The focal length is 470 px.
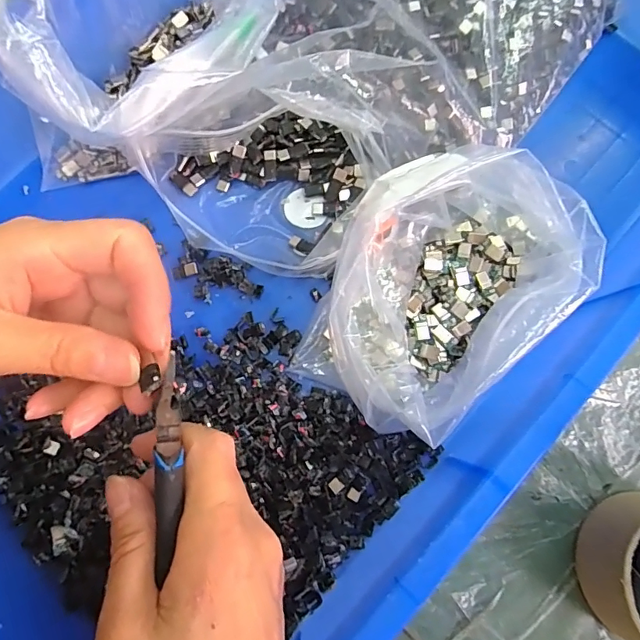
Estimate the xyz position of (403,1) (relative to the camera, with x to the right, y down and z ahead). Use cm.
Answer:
(5.4, -20.9, 30.6)

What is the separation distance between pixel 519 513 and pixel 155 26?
1.296 feet

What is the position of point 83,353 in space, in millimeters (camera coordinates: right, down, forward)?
(-84, 12, 165)

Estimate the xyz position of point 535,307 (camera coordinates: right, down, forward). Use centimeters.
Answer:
(10.7, -0.6, 23.3)

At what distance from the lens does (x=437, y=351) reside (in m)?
0.279

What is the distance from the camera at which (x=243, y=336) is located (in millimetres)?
292

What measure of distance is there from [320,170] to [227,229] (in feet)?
0.241

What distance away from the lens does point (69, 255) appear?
166mm

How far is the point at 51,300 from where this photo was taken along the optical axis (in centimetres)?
18.1

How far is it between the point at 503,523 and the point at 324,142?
26.4cm

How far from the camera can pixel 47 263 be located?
16.6cm

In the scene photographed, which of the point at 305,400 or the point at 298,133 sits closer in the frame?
the point at 305,400

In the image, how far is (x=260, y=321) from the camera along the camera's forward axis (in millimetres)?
298

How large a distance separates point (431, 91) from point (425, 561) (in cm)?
27.7

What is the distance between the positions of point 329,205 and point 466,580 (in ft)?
0.800

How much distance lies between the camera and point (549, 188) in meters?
0.243

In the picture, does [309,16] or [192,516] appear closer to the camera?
[192,516]

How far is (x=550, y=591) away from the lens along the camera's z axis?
0.272m

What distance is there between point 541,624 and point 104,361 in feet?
0.911

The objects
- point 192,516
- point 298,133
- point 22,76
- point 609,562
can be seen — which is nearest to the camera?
point 192,516

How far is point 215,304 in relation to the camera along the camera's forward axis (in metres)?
0.301

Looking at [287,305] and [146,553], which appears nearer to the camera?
[146,553]

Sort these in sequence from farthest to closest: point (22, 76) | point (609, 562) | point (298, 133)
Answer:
1. point (298, 133)
2. point (609, 562)
3. point (22, 76)
